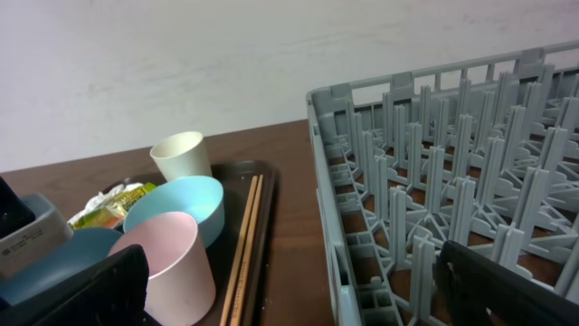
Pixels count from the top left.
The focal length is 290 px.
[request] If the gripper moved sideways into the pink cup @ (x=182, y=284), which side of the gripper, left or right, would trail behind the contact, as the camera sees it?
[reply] Right
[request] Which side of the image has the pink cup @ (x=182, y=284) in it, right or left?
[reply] Left
